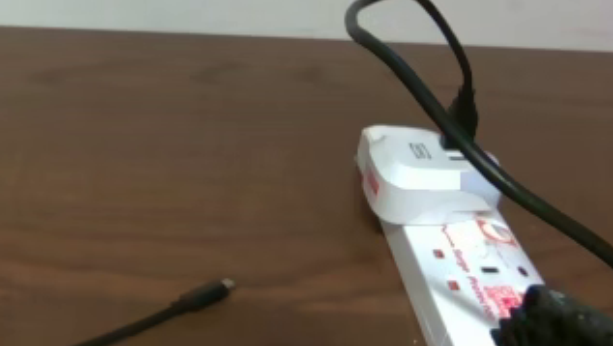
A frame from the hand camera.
**Question:** Which is farther away in this picture, the spot at (486, 343) or the spot at (567, 178)?
**Answer:** The spot at (567, 178) sits farther back.

**Question:** Depth of the spot at (285, 203) from the viewer (cm)? A rough figure will do.
**Answer:** The camera is 39 centimeters from the spot at (285, 203).

**Question:** Which sits further from the lens, the spot at (439, 47) or the spot at (372, 215)?
**Answer:** The spot at (439, 47) is farther.

**Question:** How far is the spot at (184, 128) from me, looking through this camera (cm)? A rough figure will do.
**Answer:** The camera is 45 centimeters from the spot at (184, 128).

**Question:** How much is the distance from the spot at (285, 203) to the spot at (567, 178) (cm)? A rough figure will do.
**Answer:** Estimated: 19 centimeters.

